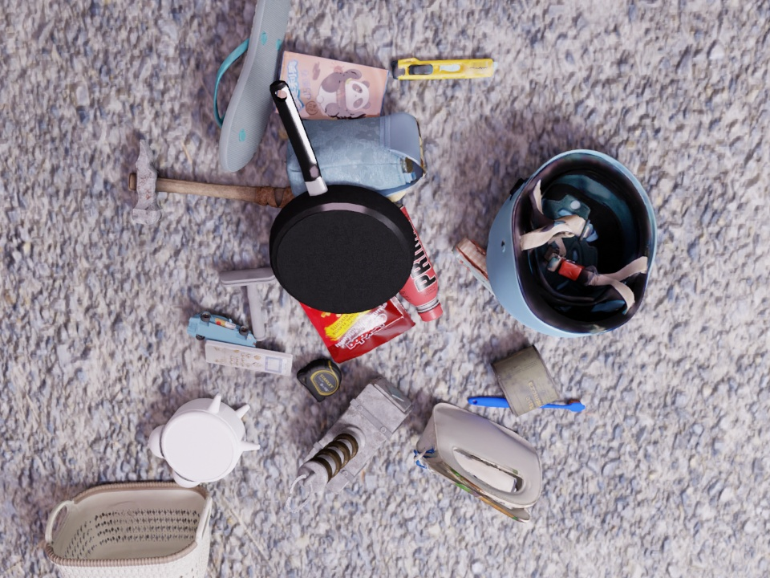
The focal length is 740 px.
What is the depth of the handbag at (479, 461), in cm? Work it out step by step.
Opposite edges: (426, 424), (541, 492)
True span across the line of sight ≈ 19.8 cm
Span in the image = √((541 − 426)² + (492 − 424)²) = 134 px
Distance = focal length × true span / span in the image = 740 × 19.8 / 134 = 109.3 cm
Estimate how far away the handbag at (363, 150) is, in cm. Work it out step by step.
Opposite edges: (286, 166), (422, 154)
True span across the line of sight ≈ 18.9 cm
Span in the image = √((422 − 286)² + (166 − 154)²) = 137 px
Distance = focal length × true span / span in the image = 740 × 18.9 / 137 = 102.1 cm
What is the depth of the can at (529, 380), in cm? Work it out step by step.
Opposite edges: (512, 353), (537, 408)
True span across the line of sight ≈ 9.1 cm
Span in the image = √((537 − 512)² + (408 − 353)²) = 60 px
Distance = focal length × true span / span in the image = 740 × 9.1 / 60 = 112.2 cm
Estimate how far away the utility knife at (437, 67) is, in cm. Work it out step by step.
Opposite edges: (394, 69), (495, 68)
True span across the line of sight ≈ 14.3 cm
Span in the image = √((495 − 394)² + (69 − 68)²) = 101 px
Distance = focal length × true span / span in the image = 740 × 14.3 / 101 = 104.8 cm
